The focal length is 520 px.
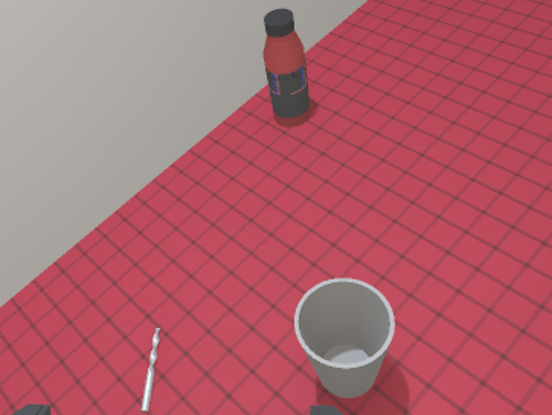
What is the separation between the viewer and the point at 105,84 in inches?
26.84

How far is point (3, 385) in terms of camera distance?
47.5 cm

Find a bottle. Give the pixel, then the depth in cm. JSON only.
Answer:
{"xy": [285, 69], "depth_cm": 56.7}

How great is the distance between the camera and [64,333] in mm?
501

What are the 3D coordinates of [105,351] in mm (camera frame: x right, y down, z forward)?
(-163, 138, 484)

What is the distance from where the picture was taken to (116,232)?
0.57 metres

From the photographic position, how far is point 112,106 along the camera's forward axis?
70.5 centimetres

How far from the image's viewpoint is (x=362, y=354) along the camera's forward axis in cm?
44.8

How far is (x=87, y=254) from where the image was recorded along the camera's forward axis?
0.56m

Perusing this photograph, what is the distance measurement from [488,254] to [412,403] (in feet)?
0.53

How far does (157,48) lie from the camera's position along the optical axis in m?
0.72

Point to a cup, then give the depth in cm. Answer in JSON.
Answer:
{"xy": [345, 333], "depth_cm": 44.3}

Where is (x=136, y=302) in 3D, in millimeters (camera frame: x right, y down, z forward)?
(-141, 96, 512)

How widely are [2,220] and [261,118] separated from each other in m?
0.36
